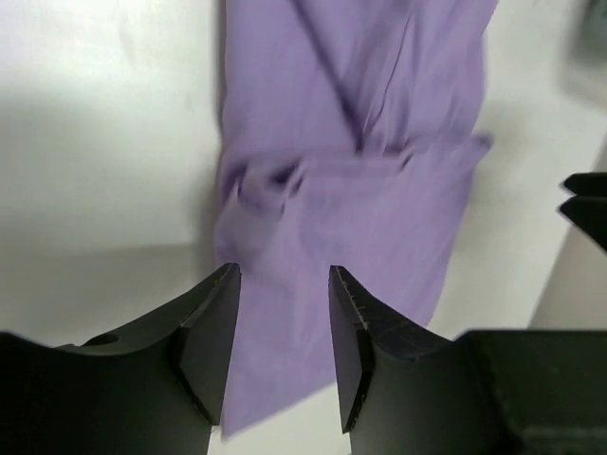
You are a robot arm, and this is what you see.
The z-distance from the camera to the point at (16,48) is 12.3 cm.
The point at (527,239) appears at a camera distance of 53.0 cm.
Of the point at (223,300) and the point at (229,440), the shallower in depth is the point at (223,300).
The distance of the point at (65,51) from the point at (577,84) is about 52.1 cm.
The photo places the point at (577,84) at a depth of 43.2 cm.
